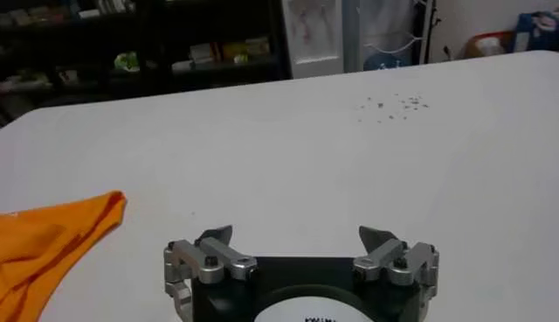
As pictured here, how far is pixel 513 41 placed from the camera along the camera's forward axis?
5.644 ft

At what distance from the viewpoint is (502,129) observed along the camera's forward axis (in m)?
0.383

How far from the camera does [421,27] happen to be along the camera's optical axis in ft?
5.205

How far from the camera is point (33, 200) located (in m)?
0.430

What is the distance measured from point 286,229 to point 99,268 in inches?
8.29

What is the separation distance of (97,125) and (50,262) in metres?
0.373

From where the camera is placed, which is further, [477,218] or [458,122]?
[458,122]

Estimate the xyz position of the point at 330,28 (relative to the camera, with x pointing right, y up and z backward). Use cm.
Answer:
(25.5, 70.9, -151.6)

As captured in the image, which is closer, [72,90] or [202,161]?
[202,161]

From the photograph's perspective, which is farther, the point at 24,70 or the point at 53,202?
the point at 24,70

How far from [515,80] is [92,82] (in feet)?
7.382

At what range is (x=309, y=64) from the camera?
162.2 centimetres

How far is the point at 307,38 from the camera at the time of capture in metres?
1.556

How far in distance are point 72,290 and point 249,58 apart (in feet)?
5.548

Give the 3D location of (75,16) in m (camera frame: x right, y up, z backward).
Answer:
(-1.251, 0.878, -1.711)

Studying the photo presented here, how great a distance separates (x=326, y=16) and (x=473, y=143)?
4.344ft

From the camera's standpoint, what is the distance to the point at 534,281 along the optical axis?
0.232 m

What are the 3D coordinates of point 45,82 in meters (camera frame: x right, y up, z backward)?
(-1.693, 0.566, -2.026)

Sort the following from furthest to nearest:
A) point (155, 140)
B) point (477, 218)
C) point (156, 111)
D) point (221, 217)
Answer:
point (156, 111) > point (155, 140) > point (221, 217) > point (477, 218)

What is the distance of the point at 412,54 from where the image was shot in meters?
1.669

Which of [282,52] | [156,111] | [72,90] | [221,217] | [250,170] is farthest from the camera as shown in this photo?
[72,90]

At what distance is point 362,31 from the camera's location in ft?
5.503

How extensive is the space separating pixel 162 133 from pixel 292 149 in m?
0.261
